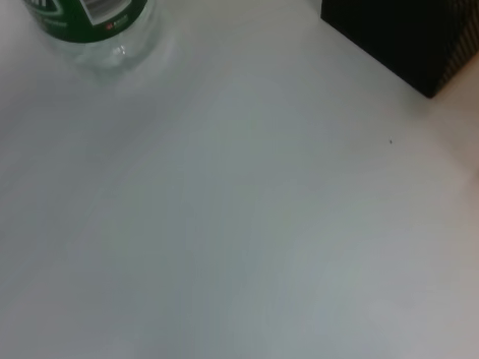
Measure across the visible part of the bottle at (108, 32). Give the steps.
True size ≈ 5.6 cm
Edges: (44, 32), (158, 32)
Size in pixels = 158 − 44 = 114 px
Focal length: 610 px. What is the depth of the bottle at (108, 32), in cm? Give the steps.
Depth = focal length × true size ÷ size in pixels = 610 × 5.6 ÷ 114 = 30.0 cm
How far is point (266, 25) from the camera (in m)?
0.316
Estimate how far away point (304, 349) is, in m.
0.270
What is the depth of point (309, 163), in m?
0.294
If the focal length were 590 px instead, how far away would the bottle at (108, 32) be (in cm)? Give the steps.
Depth = focal length × true size ÷ size in pixels = 590 × 5.6 ÷ 114 = 29.0 cm
